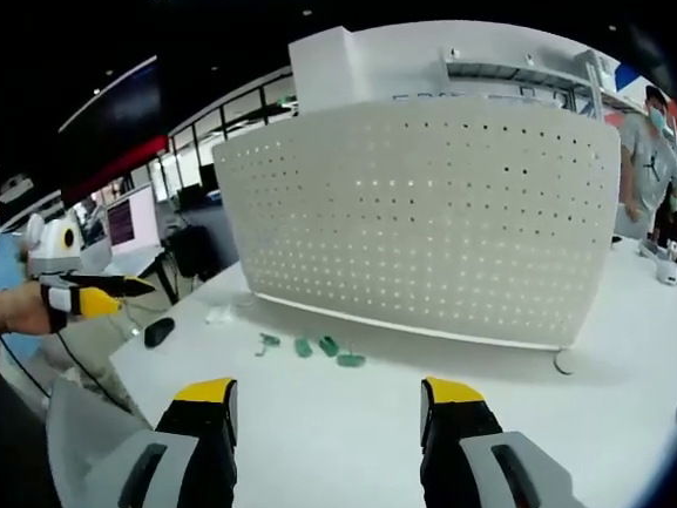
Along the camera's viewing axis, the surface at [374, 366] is 14.0 inches out.
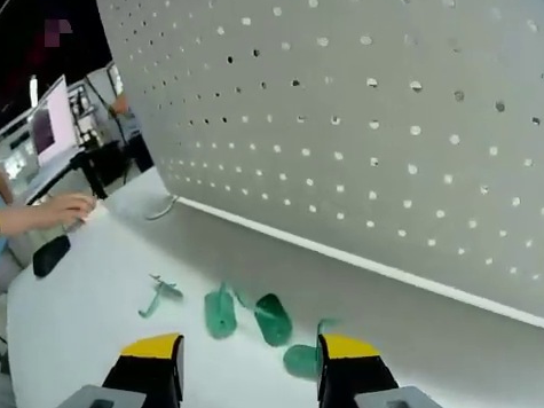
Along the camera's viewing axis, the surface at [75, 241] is 13.4 inches out.
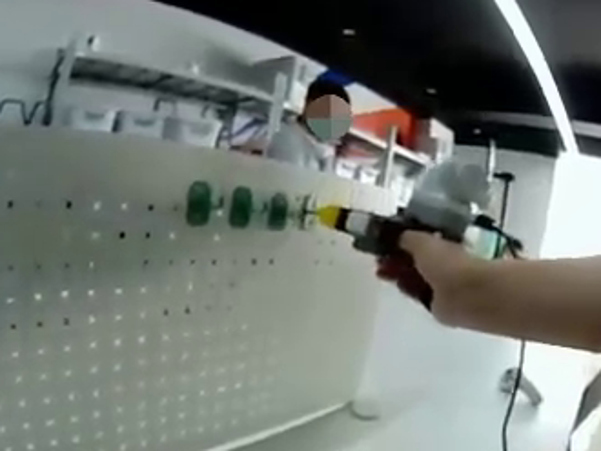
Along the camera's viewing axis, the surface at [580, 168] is 175.7 inches out.
